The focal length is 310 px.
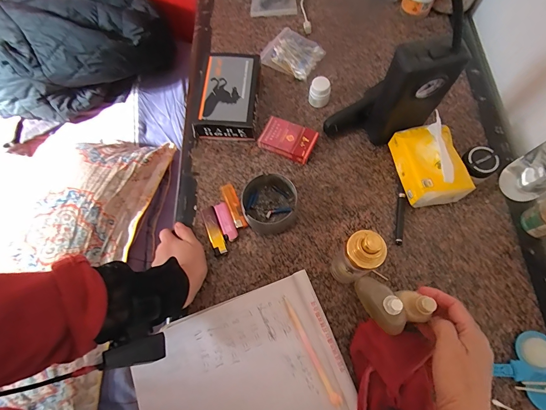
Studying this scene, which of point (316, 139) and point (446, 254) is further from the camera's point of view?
point (316, 139)

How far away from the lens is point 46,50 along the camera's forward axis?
835 mm

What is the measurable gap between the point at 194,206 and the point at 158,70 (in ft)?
2.20

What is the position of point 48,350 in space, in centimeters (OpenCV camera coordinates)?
(-20.1, 13.0, 27.2)

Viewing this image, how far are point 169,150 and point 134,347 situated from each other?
613mm

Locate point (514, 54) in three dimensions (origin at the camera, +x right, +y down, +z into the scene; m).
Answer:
(0.425, -0.264, 0.542)

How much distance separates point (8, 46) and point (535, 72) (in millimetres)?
1198

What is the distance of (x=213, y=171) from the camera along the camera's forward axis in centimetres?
53.0

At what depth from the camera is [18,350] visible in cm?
24.7

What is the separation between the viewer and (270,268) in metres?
0.47

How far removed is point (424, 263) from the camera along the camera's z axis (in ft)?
1.52

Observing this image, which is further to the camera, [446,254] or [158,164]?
[158,164]

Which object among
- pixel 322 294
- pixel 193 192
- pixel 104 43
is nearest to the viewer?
pixel 322 294

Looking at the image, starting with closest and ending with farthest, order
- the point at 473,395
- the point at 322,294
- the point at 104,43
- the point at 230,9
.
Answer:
the point at 473,395 < the point at 322,294 < the point at 230,9 < the point at 104,43

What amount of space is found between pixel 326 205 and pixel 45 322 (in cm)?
38.2

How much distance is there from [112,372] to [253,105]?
0.62 meters

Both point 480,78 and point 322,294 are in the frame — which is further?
point 480,78

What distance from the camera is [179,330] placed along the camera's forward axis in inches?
16.99

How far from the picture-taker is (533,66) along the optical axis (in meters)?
0.50

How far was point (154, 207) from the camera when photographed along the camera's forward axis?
0.84 metres

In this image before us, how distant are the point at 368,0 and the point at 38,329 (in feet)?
2.61

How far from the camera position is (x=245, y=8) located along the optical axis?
655 mm

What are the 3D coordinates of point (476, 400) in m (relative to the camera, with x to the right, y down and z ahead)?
(0.193, 0.186, 0.293)
